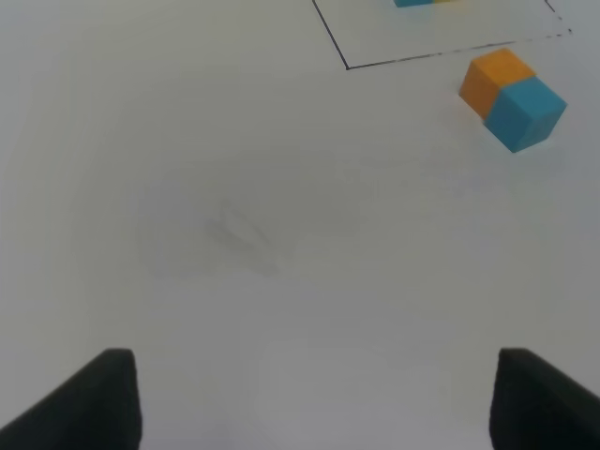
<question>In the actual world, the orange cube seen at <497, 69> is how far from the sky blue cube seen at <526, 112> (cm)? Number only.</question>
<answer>5.3</answer>
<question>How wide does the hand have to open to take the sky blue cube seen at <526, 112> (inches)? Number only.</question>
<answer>2.1</answer>
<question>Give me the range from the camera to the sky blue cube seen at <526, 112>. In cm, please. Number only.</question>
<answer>44.4</answer>
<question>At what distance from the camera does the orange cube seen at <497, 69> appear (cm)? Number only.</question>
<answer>47.5</answer>
